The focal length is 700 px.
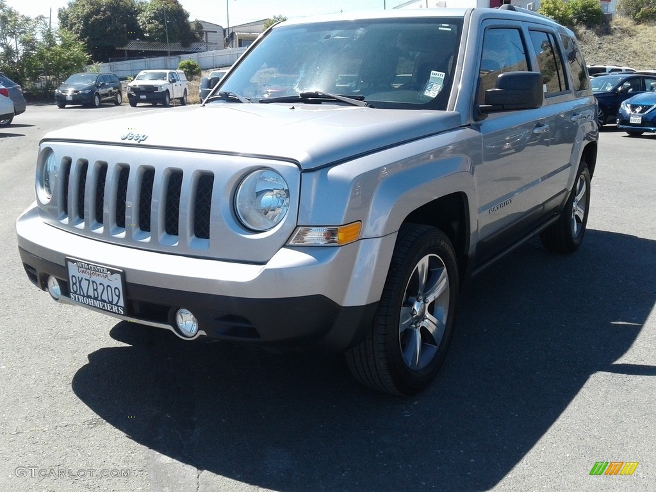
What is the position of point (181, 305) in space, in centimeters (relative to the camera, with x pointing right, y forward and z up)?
(-61, 290, -25)

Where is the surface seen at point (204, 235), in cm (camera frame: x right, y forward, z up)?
(-52, 296, 4)

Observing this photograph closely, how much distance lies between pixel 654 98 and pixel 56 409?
16.3 m

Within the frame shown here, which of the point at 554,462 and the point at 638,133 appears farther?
the point at 638,133

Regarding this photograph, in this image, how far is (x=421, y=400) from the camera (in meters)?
3.48

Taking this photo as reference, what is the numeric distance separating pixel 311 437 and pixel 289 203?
1079 mm

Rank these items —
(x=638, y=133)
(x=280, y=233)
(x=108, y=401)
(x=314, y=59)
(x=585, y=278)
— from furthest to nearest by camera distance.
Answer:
(x=638, y=133) > (x=585, y=278) > (x=314, y=59) > (x=108, y=401) > (x=280, y=233)

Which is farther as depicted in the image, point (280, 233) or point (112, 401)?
point (112, 401)

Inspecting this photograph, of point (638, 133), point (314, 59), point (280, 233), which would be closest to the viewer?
point (280, 233)

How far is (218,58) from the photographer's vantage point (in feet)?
185

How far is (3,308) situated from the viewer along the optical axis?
4.67 meters

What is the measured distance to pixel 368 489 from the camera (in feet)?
9.05

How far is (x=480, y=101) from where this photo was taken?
395 cm

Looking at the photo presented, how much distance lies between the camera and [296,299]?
110 inches

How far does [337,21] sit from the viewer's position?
4.46m

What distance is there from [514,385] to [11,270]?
3.96m

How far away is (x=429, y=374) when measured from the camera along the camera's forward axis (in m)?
3.54

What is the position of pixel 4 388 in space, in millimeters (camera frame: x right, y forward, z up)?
(-1640, 3543, -722)

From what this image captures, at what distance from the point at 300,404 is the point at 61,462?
111 cm

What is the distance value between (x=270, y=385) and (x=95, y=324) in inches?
56.5

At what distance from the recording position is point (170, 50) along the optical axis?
65875mm

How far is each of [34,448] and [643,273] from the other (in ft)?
15.2

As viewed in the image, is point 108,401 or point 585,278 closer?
point 108,401
